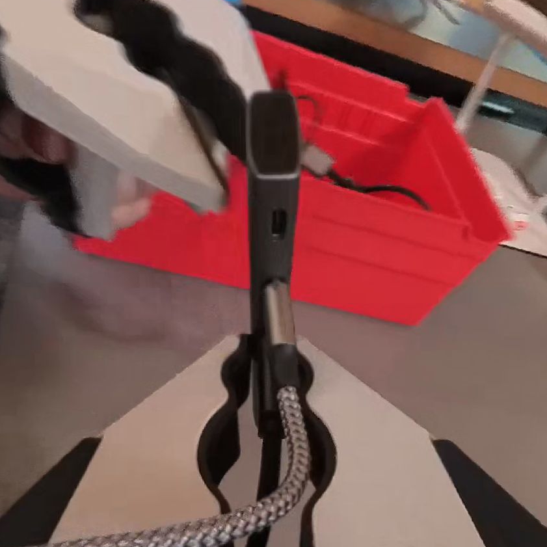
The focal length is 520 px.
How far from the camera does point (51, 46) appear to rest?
0.441 ft

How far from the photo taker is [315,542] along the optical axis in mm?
69

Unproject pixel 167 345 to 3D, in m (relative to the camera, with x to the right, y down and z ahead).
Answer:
(-0.067, 0.049, 0.328)

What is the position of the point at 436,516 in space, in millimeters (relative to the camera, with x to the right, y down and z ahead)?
(25, 37, 74)

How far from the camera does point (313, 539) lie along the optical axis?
69 mm

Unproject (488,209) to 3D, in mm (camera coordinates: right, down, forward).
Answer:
(153, -39, 393)

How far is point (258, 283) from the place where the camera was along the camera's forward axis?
4.42 inches

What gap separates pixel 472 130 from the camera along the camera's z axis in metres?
0.835

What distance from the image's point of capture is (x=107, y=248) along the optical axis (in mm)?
365

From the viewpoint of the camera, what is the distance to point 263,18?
80.9 cm

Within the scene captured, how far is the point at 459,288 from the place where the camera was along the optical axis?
1.622 feet

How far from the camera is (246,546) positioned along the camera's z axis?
234 millimetres
